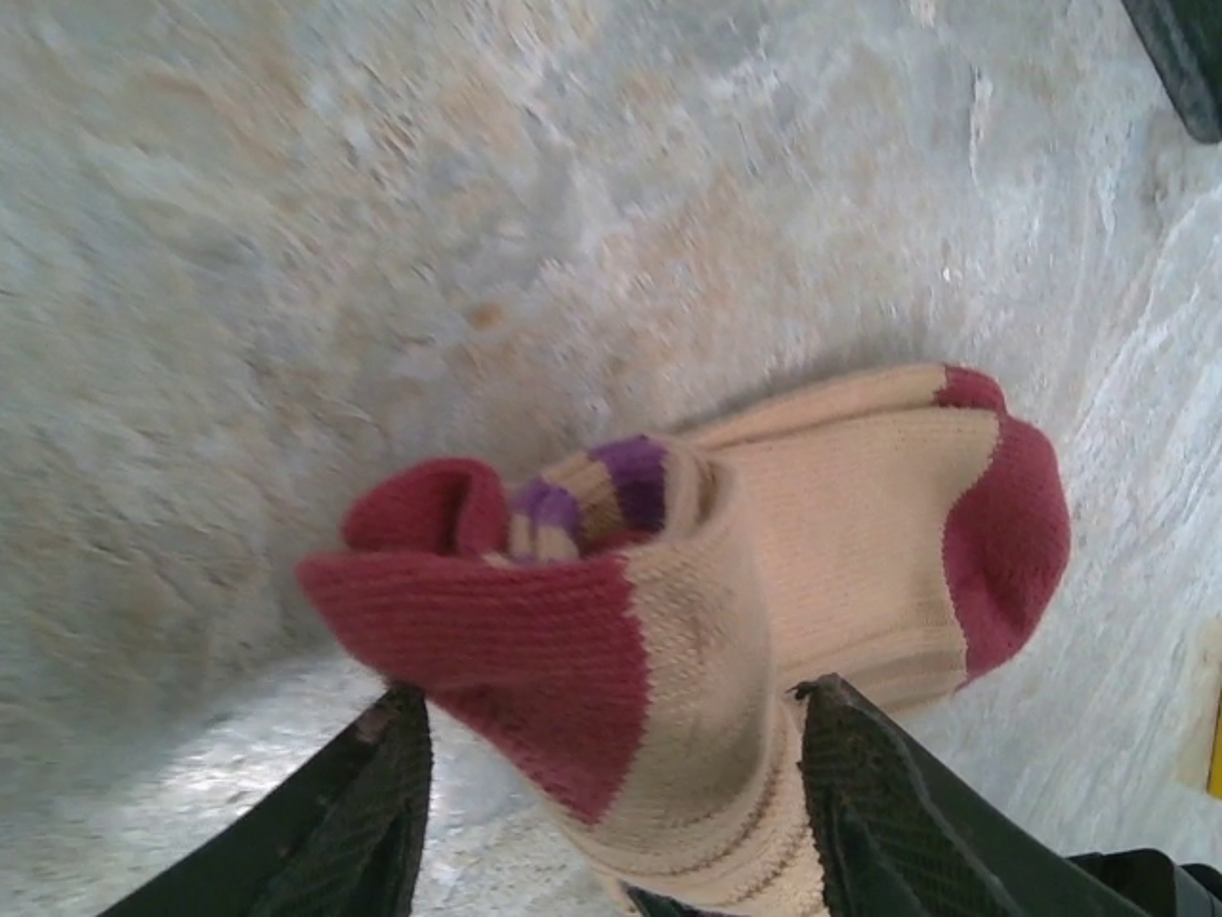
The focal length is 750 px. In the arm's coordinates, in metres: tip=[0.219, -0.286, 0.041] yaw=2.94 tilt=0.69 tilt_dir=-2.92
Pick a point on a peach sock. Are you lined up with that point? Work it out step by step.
Peach sock: pixel (821, 518)
Going straight down, the gripper lands at: (619, 719)
Gap right in the image ≈ 0.074 m
Gap up in the image ≈ 0.006 m
Image right, in the arm's axes = (cos(yaw), sin(yaw)) = (cos(2.94), sin(2.94)) = (-0.980, 0.200)
Image up, in the arm's axes = (-sin(yaw), cos(yaw)) = (-0.200, -0.980)
Move = gap right × image right + gap up × image up = 0.074 × (-0.980, 0.200) + 0.006 × (-0.200, -0.980) = (-0.074, 0.009) m
Target = tip + move = (0.219, -0.286) + (-0.074, 0.009) = (0.145, -0.277) m
Length of the move = √((-0.074)² + 0.009²) = 0.075 m
Lined up (within 0.02 m)? 0.075 ≥ 0.02, so no
